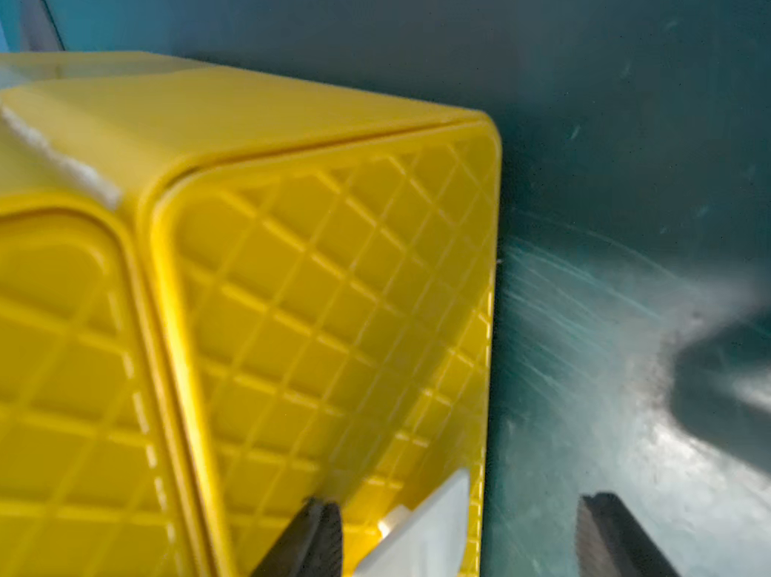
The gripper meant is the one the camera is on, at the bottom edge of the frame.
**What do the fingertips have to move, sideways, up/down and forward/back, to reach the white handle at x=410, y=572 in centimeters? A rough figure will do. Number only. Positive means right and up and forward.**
[-1, -2, +1]

